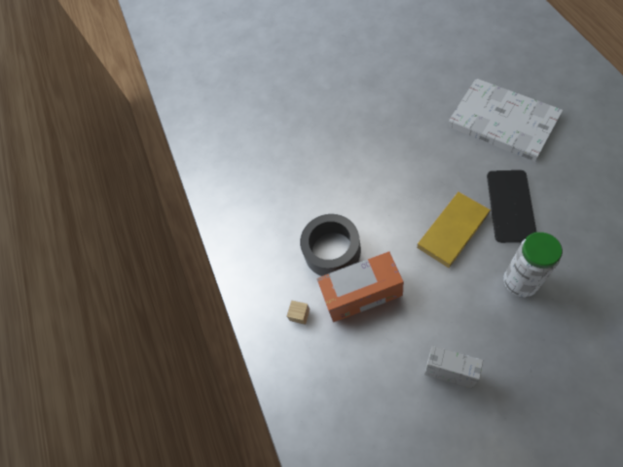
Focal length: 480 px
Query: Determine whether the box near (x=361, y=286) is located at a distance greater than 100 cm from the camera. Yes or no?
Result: No
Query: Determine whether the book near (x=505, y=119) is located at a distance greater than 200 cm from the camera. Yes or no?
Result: No
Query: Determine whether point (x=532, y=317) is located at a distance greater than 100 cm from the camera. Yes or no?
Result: No
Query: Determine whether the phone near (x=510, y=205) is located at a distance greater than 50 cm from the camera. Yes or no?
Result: Yes
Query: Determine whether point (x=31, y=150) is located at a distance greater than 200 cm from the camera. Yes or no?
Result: No
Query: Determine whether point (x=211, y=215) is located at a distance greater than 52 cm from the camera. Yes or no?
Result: Yes
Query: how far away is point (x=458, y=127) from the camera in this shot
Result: Approximately 97.2 cm
